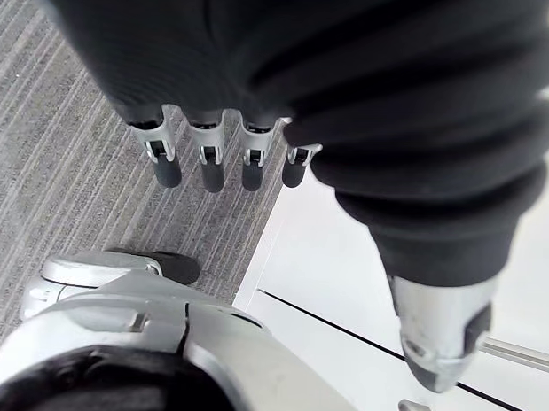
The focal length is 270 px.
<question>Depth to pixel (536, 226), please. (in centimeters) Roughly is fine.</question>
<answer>Depth: 18 cm.</answer>
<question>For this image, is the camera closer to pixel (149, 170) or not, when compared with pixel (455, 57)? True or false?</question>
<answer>False</answer>
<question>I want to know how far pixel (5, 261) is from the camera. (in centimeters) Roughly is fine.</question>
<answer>It's 48 cm away.</answer>
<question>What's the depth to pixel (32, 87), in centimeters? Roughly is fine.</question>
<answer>Approximately 49 cm.</answer>
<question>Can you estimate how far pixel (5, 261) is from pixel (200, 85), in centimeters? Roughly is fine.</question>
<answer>They're about 62 cm apart.</answer>
